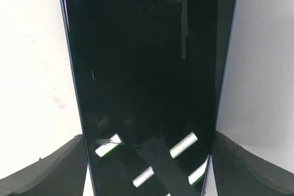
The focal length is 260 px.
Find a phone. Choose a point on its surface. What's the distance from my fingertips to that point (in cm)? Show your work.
Where the fingertips would meet: at (150, 139), depth ≈ 14.9 cm
Phone: at (149, 72), depth ≈ 12.0 cm
Ahead = object depth − fingertip depth = 12.0 − 14.9 = -2.9 cm
Right of the fingertips ≈ 0.0 cm
Down from the fingertips ≈ -3.4 cm
Distance = √(ahead² + right² + down²) = √((-2.9)² + 0.0² + (-3.4)²) = 4.5 cm
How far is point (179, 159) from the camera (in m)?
0.148
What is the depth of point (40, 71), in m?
0.179
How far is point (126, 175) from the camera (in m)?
0.152
